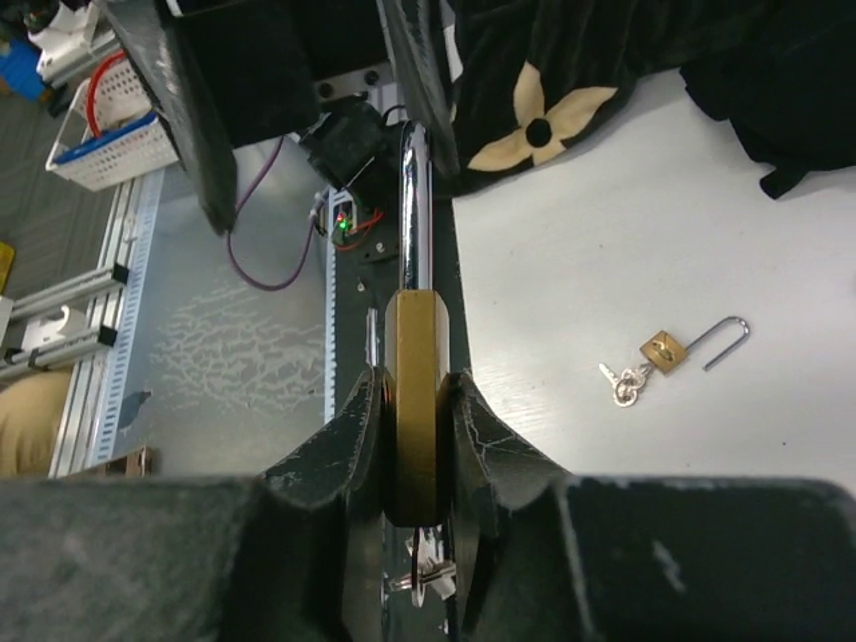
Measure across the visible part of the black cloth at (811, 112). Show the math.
True span ≈ 13.6 cm
Edges: (761, 29), (845, 166)
Span in pixels = √((845 - 761)² + (166 - 29)²) = 161 px
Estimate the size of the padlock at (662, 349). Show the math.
True span ≈ 2.9 cm
Edges: (652, 339), (677, 365)
Span in pixels = √((677 - 652)² + (365 - 339)²) = 36 px
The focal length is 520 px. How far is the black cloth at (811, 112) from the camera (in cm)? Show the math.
Depth = focal length · true span / span in pixels = 520 · 13.6 / 161 = 43.9 cm
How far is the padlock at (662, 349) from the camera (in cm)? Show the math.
Depth = focal length · true span / span in pixels = 520 · 2.9 / 36 = 41.9 cm
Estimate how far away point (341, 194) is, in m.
0.687
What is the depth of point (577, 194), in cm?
54.9
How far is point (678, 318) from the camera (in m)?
0.460
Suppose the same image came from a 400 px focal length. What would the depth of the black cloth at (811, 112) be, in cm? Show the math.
Depth = focal length · true span / span in pixels = 400 · 13.6 / 161 = 33.8 cm
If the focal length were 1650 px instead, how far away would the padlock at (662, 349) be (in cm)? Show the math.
Depth = focal length · true span / span in pixels = 1650 · 2.9 / 36 = 132.9 cm
